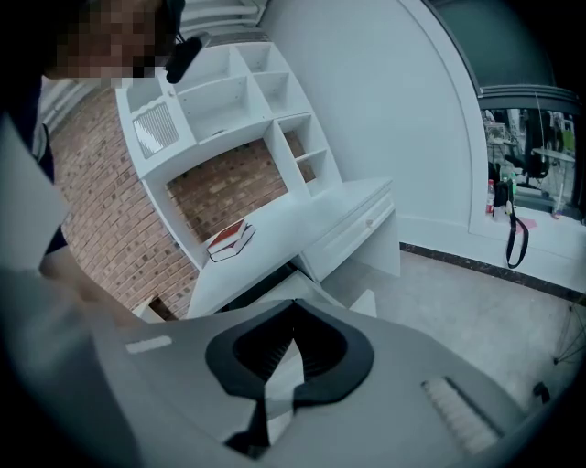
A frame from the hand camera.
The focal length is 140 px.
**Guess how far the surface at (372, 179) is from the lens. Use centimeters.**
~68.7 cm.

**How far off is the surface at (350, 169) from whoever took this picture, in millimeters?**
~1045 mm.

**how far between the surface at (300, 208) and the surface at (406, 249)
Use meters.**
~1.027 m.

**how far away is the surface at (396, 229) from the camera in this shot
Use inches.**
~28.5 in.

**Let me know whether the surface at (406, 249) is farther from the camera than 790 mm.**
Yes.

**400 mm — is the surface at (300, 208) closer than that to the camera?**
No.

